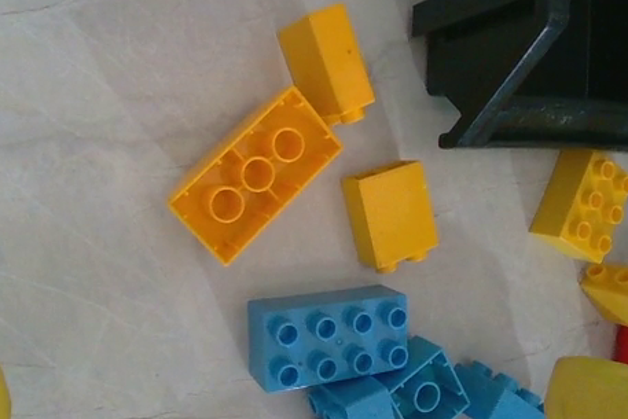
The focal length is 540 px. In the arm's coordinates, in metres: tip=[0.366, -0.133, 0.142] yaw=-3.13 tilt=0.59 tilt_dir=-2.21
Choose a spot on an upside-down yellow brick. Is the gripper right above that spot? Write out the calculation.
Upside-down yellow brick: pixel (257, 172)
Going straight down, the gripper lands at: (153, 276)
Gap right in the image ≈ 0.035 m
Gap up in the image ≈ 0.040 m
Image right, in the arm's axes = (cos(yaw), sin(yaw)) = (cos(-3.13), sin(-3.13)) = (-1.000, -0.012)
Image up, in the arm's axes = (-sin(yaw), cos(yaw)) = (0.012, -1.000)
Move = gap right * image right + gap up * image up = 0.035 * (-1.000, -0.012) + 0.040 * (0.012, -1.000) = (-0.035, -0.040) m
New position = tip + move = (0.366, -0.133) + (-0.035, -0.040) = (0.331, -0.173) m
Length of the move = sqrt((-0.035)^2 + (-0.040)^2) = 0.053 m
Lined up (within 0.02 m)? 0.053 >= 0.02, so no
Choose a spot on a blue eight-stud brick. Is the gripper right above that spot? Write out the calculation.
Blue eight-stud brick: pixel (329, 338)
Going straight down, the gripper lands at: (153, 276)
Gap right in the image ≈ 0.063 m
Gap up in the image ≈ -0.025 m
Image right, in the arm's axes = (cos(yaw), sin(yaw)) = (cos(-3.13), sin(-3.13)) = (-1.000, -0.012)
Image up, in the arm's axes = (-sin(yaw), cos(yaw)) = (0.012, -1.000)
Move = gap right * image right + gap up * image up = 0.063 * (-1.000, -0.012) + (-0.025) * (0.012, -1.000) = (-0.063, 0.024) m
New position = tip + move = (0.366, -0.133) + (-0.063, 0.024) = (0.303, -0.109) m
Length of the move = sqrt((-0.063)^2 + 0.024^2) = 0.067 m
Lined up (within 0.02 m)? 0.067 >= 0.02, so no
